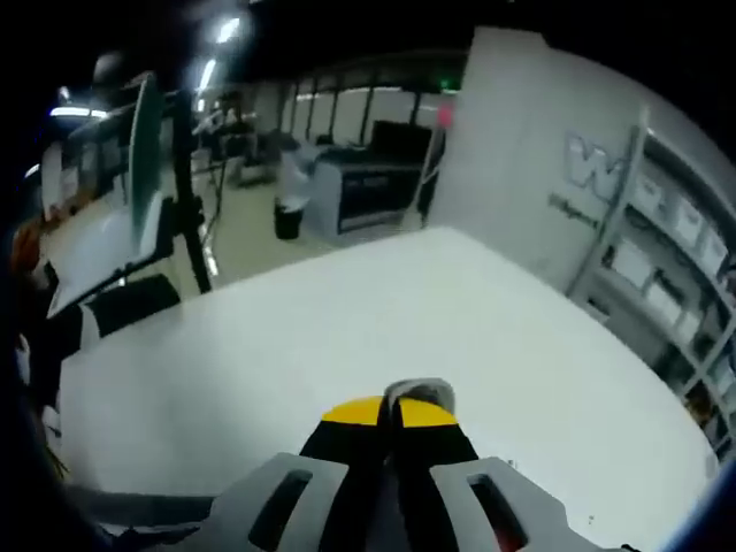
In this photo, of the spot at pixel (460, 259) and the spot at pixel (450, 175), the one closer to the camera is the spot at pixel (460, 259).
A string stretched from the spot at pixel (493, 322) to the spot at pixel (450, 175) would measure 2.149 m.
The estimated distance from the spot at pixel (461, 422) to the spot at pixel (363, 171) is 1.946 m.
Between the spot at pixel (493, 322) and the spot at pixel (363, 171), the one that lies farther from the camera is the spot at pixel (363, 171).
From the viewpoint of this photo, the spot at pixel (429, 201) is 2.468 m away.
Measured from the camera, the spot at pixel (181, 329) is 0.281 m away.
